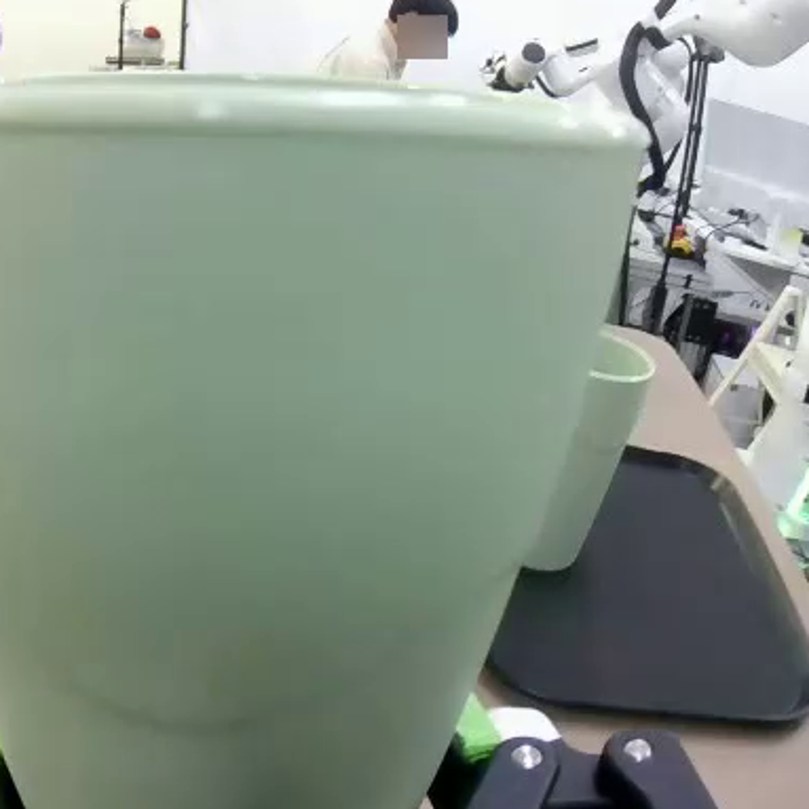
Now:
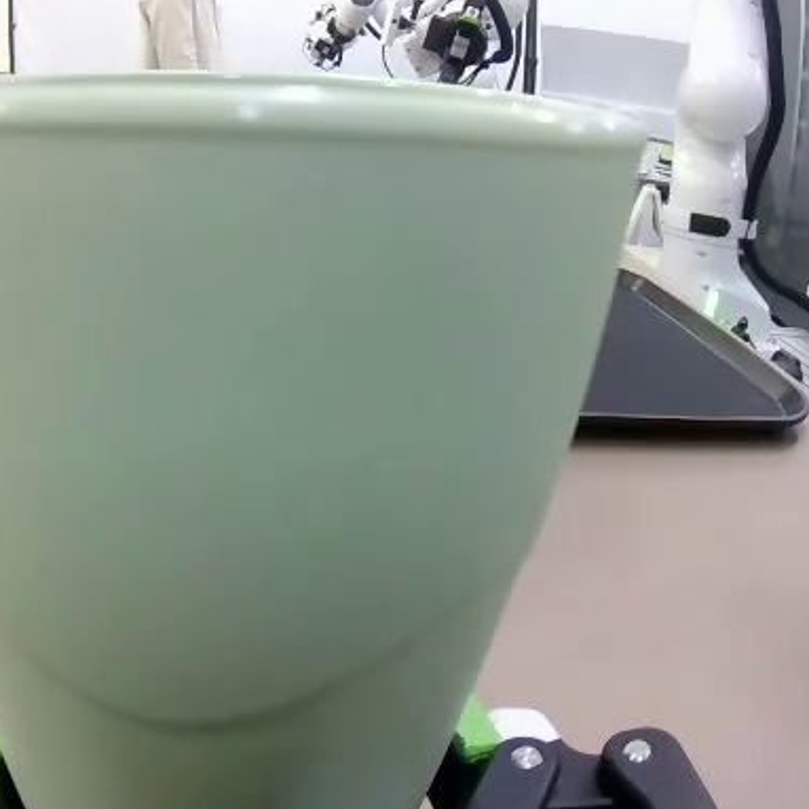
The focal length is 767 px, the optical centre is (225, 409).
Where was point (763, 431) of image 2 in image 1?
[764, 723]
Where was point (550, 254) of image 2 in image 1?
on the gripper
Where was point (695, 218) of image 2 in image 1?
out of view
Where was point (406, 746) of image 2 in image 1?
on the gripper
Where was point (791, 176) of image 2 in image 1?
out of view
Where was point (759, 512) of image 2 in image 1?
out of view
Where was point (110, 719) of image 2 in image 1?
on the gripper
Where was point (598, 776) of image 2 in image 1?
on the gripper
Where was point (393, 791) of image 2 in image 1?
on the gripper
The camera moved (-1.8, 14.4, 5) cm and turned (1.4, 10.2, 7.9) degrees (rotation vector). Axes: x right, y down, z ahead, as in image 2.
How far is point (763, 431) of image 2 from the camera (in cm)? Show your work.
Same point in image 1: (764, 723)
Lens distortion: too large to triangulate
Estimated depth ~ 35.4 cm
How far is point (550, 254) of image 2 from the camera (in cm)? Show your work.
Same point in image 1: it moves with the camera, so can't triangulate
Estimated depth ~ 5.7 cm
